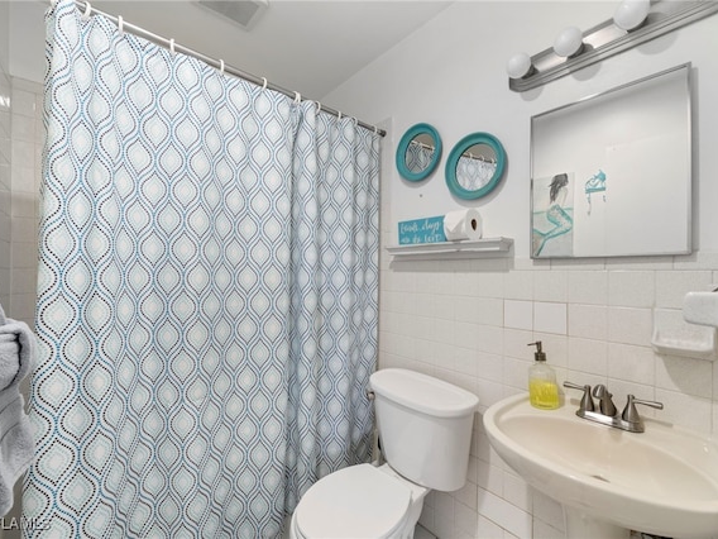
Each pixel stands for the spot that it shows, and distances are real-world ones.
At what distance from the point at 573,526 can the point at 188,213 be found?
156cm

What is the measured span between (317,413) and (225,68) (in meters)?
1.50

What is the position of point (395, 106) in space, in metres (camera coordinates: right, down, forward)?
(0.19, -0.86, 1.78)

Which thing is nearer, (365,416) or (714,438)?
(714,438)

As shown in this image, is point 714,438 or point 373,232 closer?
point 714,438

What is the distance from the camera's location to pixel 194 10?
5.05ft

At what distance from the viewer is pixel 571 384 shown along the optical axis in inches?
42.3

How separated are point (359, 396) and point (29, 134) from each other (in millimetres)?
1982

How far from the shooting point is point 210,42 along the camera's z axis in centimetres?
175

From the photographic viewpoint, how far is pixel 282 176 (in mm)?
1428

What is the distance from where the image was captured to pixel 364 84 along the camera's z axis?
6.43 ft

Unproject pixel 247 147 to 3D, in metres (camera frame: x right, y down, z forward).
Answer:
(-0.44, -0.49, 1.36)

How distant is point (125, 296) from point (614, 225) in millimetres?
1559

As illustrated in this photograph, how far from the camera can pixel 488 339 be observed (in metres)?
1.33

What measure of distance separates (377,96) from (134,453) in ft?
6.34

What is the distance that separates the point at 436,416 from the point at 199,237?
1.09 metres

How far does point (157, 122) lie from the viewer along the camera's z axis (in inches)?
46.2

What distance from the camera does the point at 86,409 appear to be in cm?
104

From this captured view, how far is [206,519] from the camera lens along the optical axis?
1.27 meters

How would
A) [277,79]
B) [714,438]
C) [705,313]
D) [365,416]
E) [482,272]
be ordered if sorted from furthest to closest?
[277,79], [365,416], [482,272], [714,438], [705,313]

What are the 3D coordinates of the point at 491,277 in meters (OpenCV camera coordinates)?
(0.53, 0.03, 1.34)

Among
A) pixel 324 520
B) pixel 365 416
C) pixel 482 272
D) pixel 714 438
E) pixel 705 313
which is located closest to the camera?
pixel 705 313

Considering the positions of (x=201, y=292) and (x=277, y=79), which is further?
(x=277, y=79)
